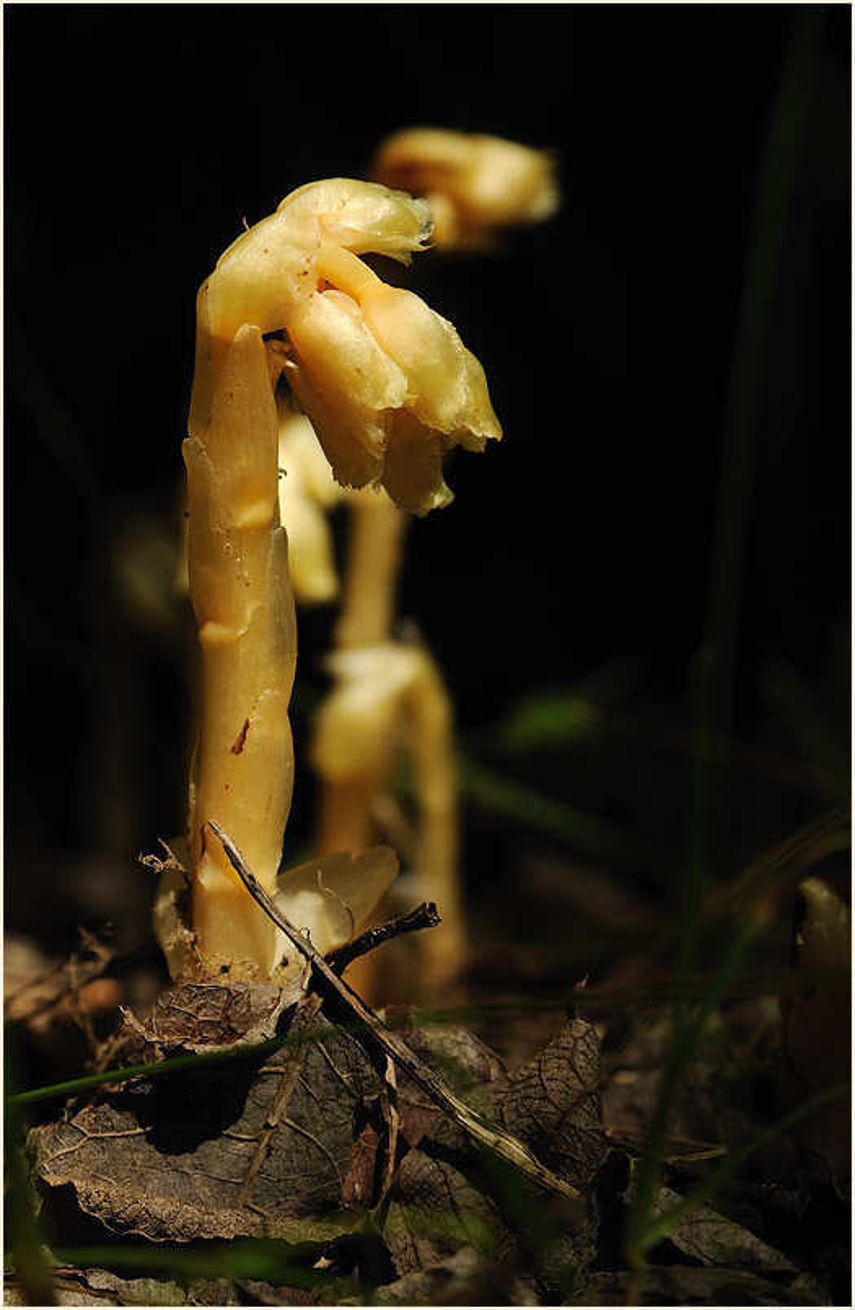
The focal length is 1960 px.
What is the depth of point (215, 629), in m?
0.15
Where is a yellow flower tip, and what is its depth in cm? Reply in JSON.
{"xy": [350, 338], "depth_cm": 14.9}
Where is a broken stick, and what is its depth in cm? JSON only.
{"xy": [401, 1051], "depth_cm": 15.2}
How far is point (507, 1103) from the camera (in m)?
0.15
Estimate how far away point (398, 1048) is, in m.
0.15
